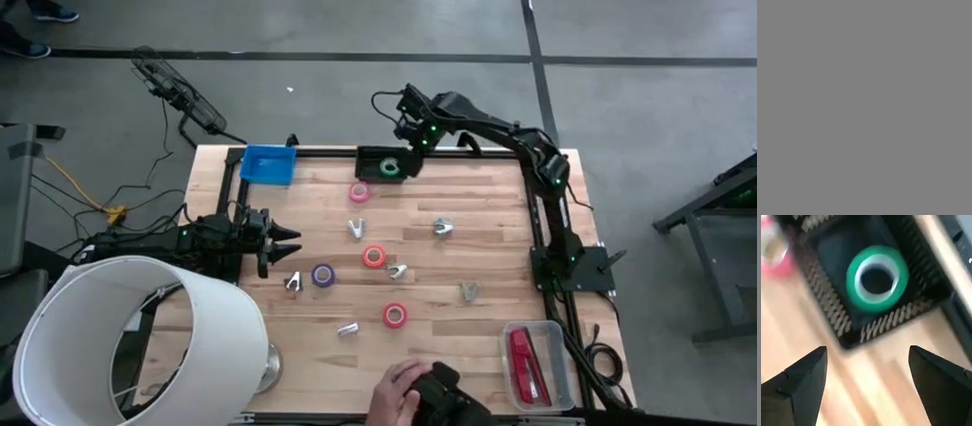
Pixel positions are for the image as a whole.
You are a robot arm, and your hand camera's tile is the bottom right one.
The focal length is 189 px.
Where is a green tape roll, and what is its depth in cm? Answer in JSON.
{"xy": [877, 278], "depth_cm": 20.1}
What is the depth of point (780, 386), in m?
0.06
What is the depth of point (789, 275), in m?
0.23
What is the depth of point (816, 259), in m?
0.20
